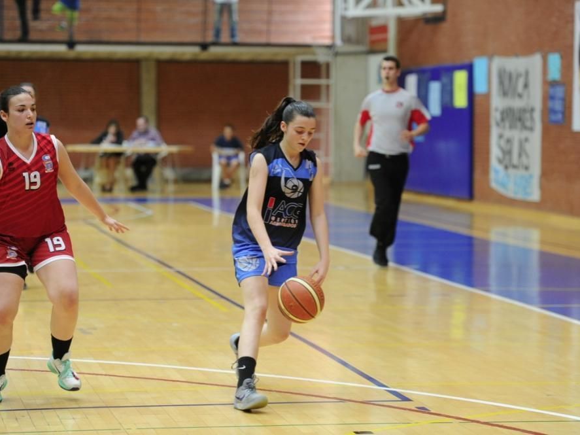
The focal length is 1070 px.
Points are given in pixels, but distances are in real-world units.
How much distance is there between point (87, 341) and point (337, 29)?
60.2ft

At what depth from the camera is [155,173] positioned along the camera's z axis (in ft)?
85.0

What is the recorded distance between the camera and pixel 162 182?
2494 cm

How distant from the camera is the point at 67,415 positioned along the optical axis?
17.9 feet

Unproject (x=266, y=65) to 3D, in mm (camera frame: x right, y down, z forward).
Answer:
(-614, -3956, 27903)

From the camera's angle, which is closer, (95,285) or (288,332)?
(288,332)

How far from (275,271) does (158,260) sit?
6.18 meters

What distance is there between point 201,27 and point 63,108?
414 centimetres

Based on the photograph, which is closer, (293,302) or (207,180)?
(293,302)

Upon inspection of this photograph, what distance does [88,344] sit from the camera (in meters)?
7.34

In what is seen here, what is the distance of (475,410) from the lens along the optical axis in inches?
223

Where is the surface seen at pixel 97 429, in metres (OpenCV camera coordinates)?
(-0.93, 1.03, 5.18)

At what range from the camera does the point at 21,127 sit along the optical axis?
18.3 feet

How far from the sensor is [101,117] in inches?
1069

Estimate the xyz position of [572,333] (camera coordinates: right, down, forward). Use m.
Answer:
(2.08, 0.86, 7.90)

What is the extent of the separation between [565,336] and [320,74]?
20.5m

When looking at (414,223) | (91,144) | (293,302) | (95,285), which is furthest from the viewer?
(91,144)

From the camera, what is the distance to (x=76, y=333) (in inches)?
304

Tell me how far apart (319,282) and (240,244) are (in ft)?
1.59

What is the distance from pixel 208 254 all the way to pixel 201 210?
19.7 ft

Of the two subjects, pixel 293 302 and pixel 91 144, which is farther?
pixel 91 144

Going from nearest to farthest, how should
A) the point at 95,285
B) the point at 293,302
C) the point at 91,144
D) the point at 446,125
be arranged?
the point at 293,302
the point at 95,285
the point at 446,125
the point at 91,144

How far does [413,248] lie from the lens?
43.2ft
